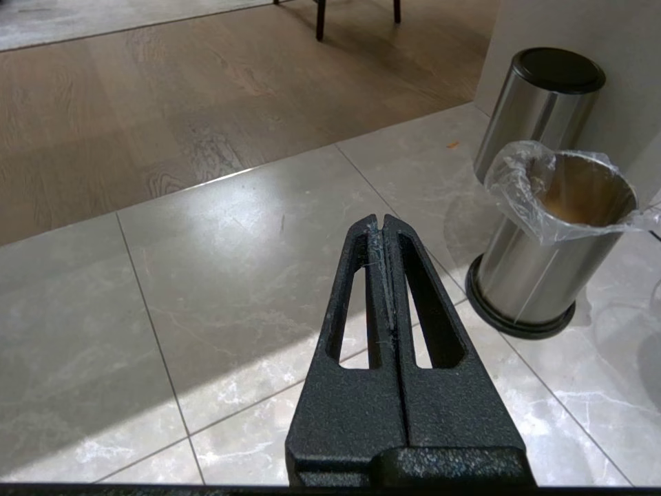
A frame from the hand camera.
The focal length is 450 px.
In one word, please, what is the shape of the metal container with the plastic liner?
Cylindrical
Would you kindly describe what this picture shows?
A black two-fingered gripper points out over a floor of pale tiles and brown wood, with two shiny metal cylinders on the right, one of them lined with a clear plastic bag.
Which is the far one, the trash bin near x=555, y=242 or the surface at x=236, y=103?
surface at x=236, y=103
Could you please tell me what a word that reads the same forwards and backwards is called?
It is called a palindrome.
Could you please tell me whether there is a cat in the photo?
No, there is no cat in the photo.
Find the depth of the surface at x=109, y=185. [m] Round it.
1.2
